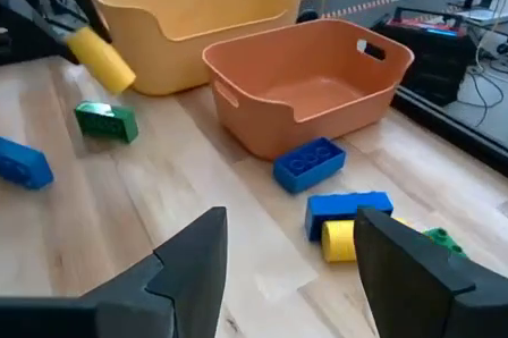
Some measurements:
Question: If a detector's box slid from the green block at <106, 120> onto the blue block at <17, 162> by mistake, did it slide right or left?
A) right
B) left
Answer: B

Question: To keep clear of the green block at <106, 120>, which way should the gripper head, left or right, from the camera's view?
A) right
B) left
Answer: A

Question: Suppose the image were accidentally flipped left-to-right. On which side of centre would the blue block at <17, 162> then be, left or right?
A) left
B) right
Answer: B

